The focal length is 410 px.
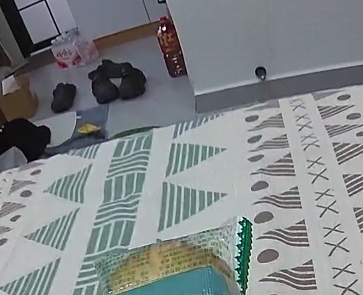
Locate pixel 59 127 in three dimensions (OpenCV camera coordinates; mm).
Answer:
(-560, -104, 1824)

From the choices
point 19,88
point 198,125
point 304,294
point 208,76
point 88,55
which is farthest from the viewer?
point 88,55

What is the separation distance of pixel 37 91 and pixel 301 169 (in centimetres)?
224.9

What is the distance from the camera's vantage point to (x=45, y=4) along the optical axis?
119.81 inches

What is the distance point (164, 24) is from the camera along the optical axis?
70.79 inches

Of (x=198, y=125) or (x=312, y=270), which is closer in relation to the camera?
(x=312, y=270)

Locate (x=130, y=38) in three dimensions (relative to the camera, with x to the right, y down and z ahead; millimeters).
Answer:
(-331, -731, 2637)

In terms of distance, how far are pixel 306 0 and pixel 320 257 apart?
124.5cm

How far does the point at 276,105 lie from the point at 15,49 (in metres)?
3.212

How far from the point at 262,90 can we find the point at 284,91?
0.081m

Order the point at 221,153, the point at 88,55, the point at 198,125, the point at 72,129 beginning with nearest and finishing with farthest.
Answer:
1. the point at 221,153
2. the point at 198,125
3. the point at 72,129
4. the point at 88,55

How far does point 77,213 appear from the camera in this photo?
0.465 m

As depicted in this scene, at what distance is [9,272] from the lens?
408 millimetres

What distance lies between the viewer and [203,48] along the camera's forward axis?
150.1cm

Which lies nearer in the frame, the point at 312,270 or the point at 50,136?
the point at 312,270

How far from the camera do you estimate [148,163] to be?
49.7cm

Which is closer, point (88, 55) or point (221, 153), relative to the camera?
point (221, 153)

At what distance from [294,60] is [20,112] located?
1376 mm

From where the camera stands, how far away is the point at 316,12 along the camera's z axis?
1353 millimetres

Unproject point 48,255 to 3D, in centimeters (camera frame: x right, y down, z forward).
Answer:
(-14.6, 11.5, 41.7)

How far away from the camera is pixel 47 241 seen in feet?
1.436

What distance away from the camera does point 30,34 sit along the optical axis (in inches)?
125.64

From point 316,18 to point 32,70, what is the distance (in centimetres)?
214.4
